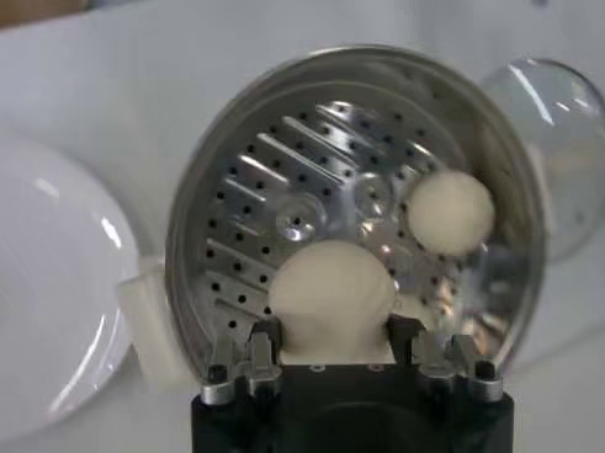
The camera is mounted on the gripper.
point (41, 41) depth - 0.429 m
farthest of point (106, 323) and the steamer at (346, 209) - point (106, 323)
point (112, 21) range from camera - 0.443 m
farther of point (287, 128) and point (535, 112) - point (535, 112)
